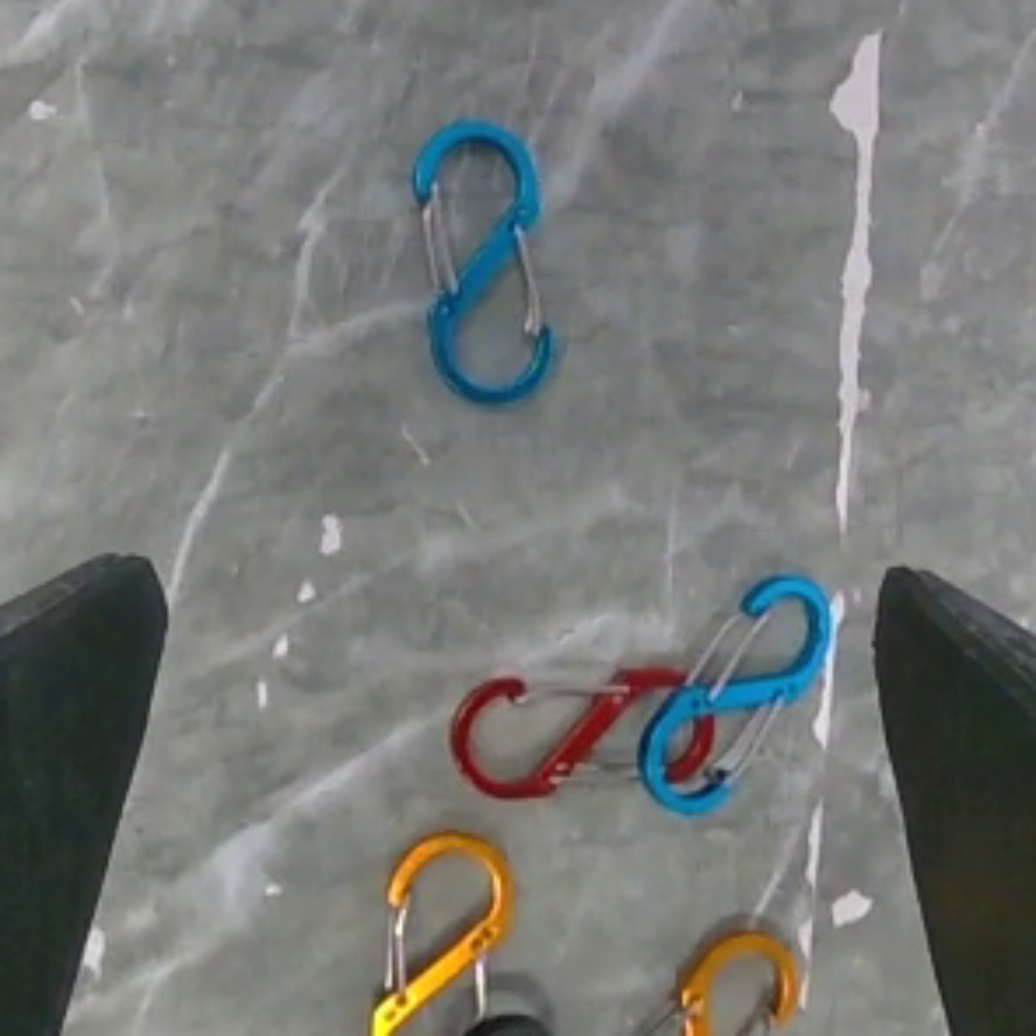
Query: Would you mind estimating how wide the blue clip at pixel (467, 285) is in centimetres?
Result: It measures about 1.9 centimeters.
